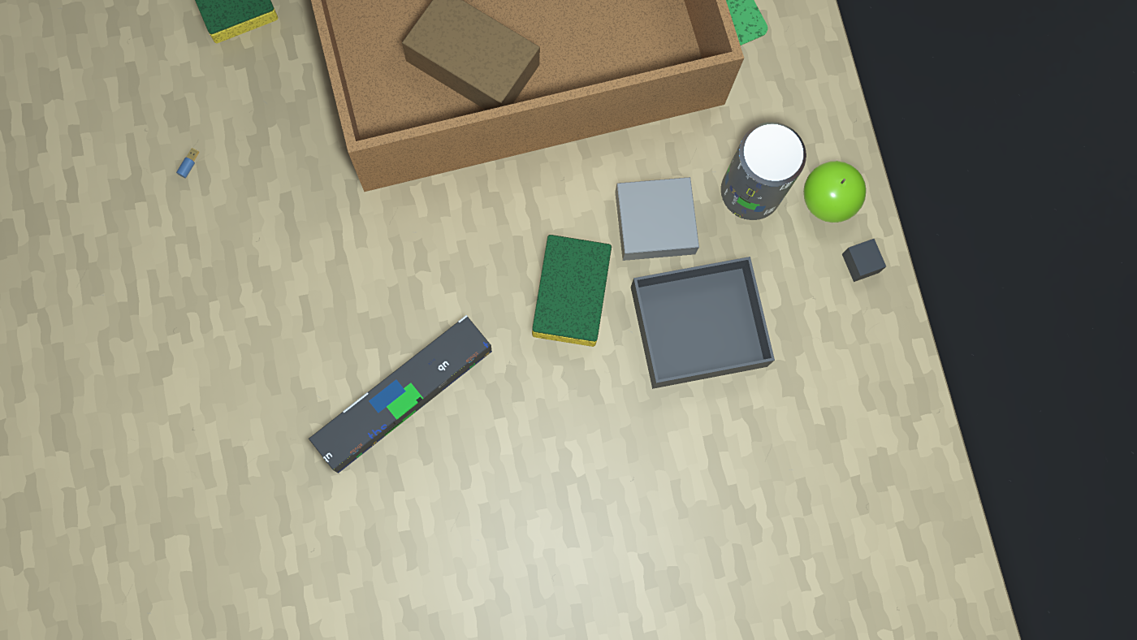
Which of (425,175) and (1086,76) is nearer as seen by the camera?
(425,175)

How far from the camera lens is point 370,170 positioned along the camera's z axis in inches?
48.55

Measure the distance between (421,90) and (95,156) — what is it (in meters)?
0.351

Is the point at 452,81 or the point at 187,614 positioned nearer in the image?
the point at 187,614

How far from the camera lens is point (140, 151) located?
4.226 ft

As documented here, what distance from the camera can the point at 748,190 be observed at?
1213 millimetres

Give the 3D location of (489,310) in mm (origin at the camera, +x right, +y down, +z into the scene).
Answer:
(-82, -10, 1265)

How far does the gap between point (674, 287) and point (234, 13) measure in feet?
1.807

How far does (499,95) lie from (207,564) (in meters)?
0.557

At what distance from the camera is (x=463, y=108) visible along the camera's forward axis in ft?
4.293

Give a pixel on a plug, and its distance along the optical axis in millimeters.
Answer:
[188,163], 1275 millimeters

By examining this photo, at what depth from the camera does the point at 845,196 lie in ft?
4.088

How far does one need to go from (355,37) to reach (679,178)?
385 millimetres

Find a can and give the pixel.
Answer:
(763, 170)

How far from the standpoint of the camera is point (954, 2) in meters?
2.072

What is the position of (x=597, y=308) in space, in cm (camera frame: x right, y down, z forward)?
(2.9, -1.2, 123.6)

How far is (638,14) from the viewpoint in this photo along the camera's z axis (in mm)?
1339

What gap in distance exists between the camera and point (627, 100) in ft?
4.045

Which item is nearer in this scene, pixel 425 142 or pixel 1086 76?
pixel 425 142
